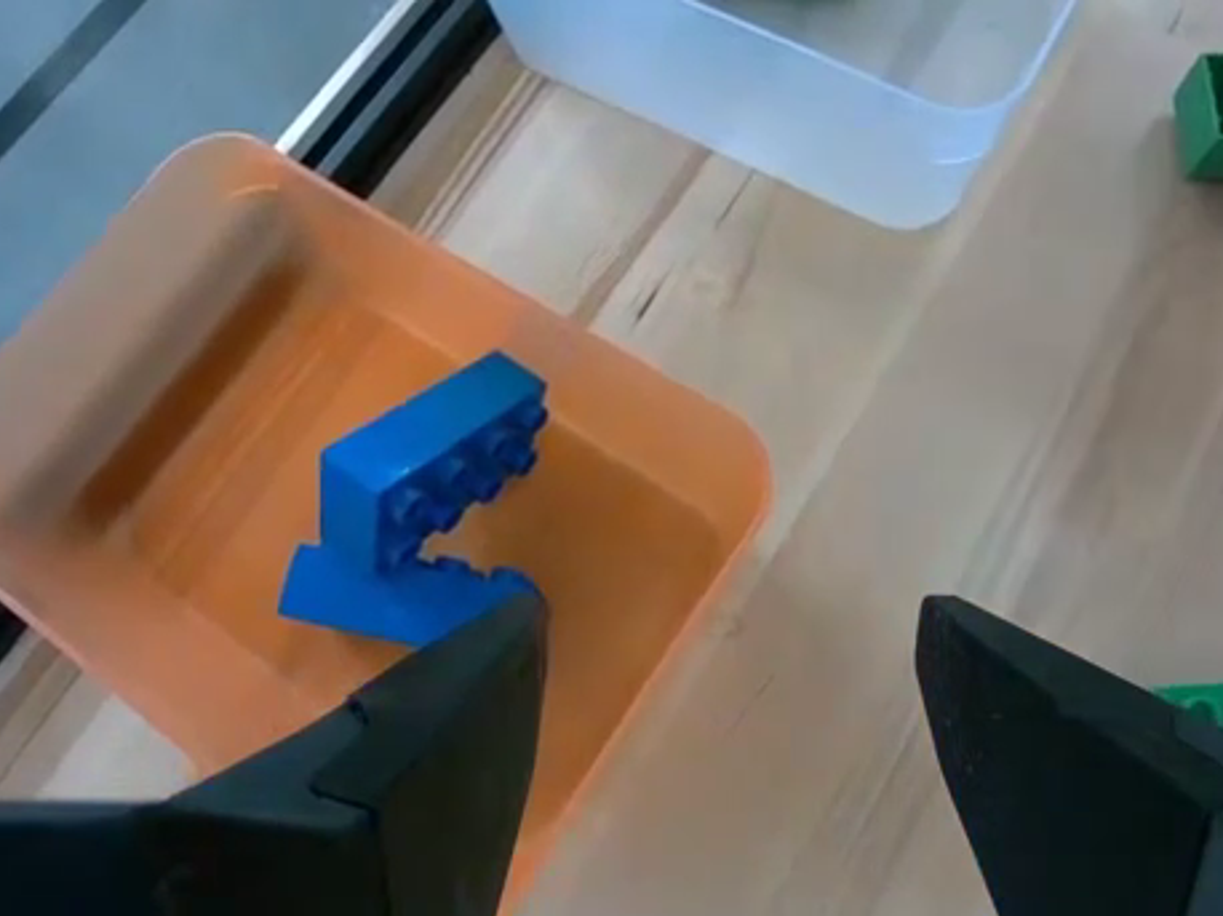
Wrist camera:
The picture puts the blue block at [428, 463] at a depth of 209 millimetres.
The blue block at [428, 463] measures 31 millimetres across.
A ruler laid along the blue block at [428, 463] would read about 66 millimetres.
